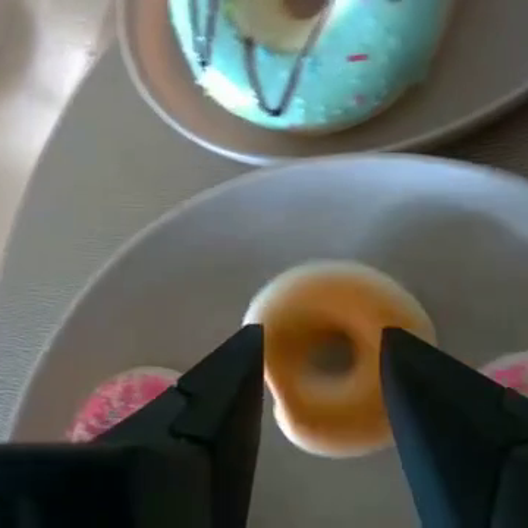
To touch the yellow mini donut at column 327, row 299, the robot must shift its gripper 0.00 m to the left, 0.01 m up and 0.01 m forward.
